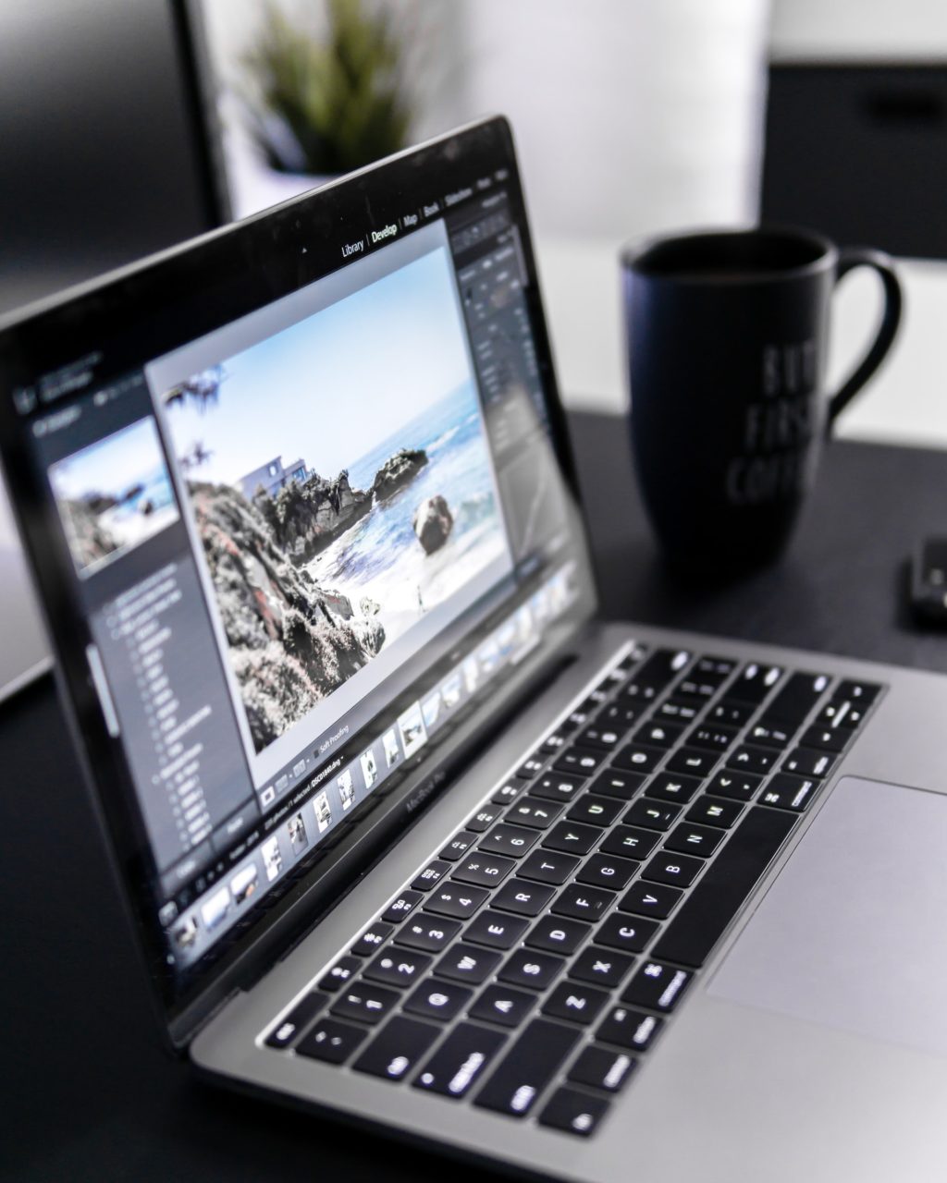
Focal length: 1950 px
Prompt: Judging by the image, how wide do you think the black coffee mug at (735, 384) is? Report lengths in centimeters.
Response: 9.2

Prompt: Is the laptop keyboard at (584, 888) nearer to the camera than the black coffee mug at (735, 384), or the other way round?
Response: laptop keyboard

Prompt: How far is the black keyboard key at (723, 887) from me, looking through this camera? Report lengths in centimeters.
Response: 62.3

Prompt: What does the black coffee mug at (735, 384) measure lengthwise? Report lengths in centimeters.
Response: 14.5

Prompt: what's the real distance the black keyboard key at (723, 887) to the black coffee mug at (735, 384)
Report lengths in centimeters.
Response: 24.5

